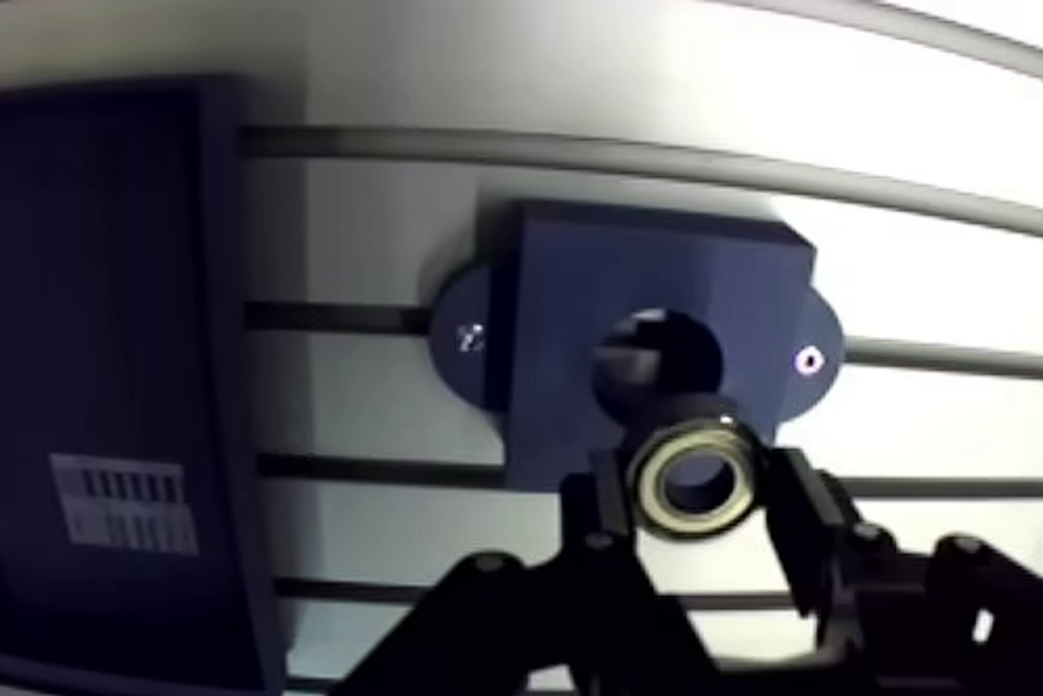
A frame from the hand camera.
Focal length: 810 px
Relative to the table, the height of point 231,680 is 2.4 centimetres.
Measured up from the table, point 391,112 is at 0.0 centimetres.
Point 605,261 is 2.5 centimetres above the table.
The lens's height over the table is 21.0 centimetres.
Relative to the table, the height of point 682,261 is 2.4 centimetres.
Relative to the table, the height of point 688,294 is 2.5 centimetres.
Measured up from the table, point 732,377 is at 2.6 centimetres.
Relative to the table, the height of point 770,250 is 2.4 centimetres.
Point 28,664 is 2.9 centimetres above the table.
